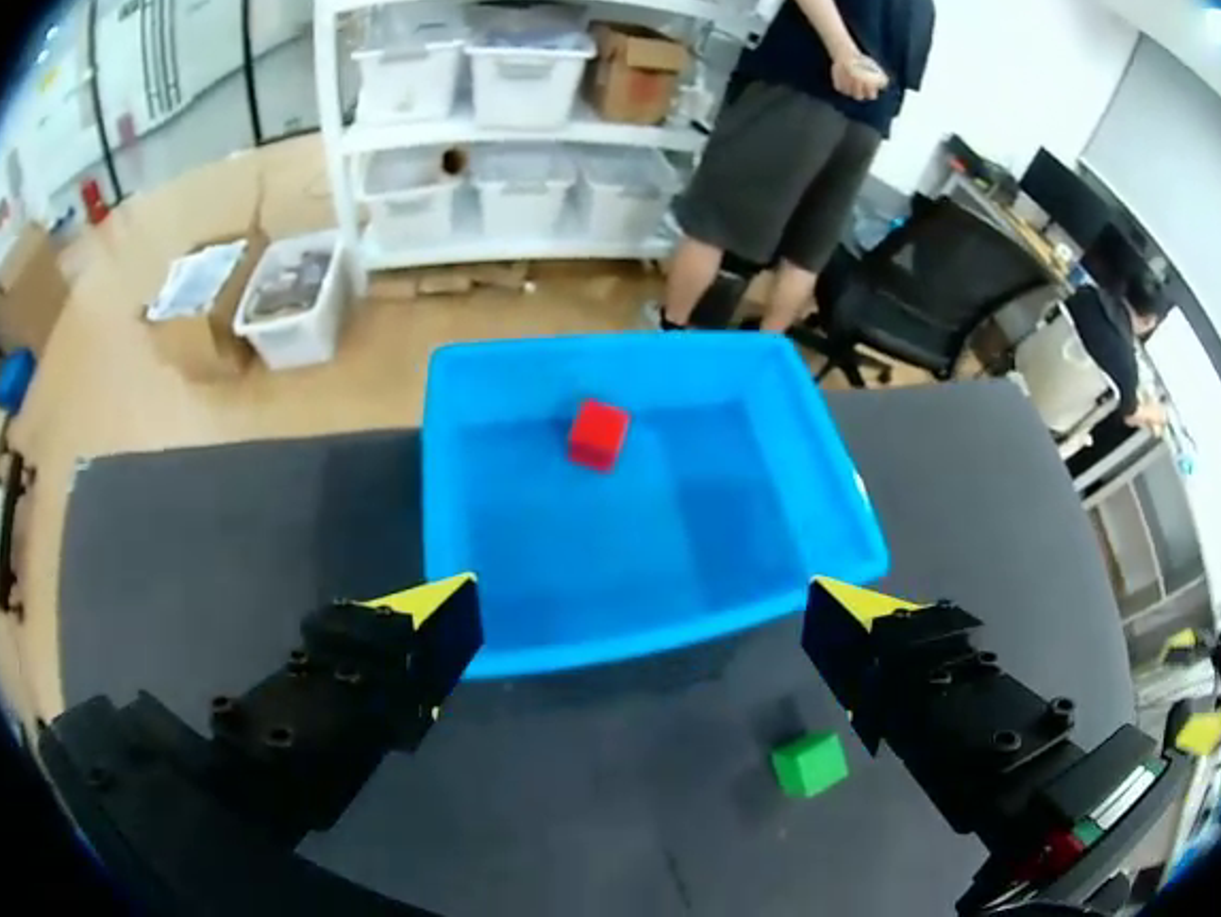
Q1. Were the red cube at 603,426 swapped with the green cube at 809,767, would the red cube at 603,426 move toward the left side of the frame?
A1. No.

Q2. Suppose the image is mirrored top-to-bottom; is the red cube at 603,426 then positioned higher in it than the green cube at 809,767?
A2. No.

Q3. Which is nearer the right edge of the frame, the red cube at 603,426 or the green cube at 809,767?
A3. The green cube.

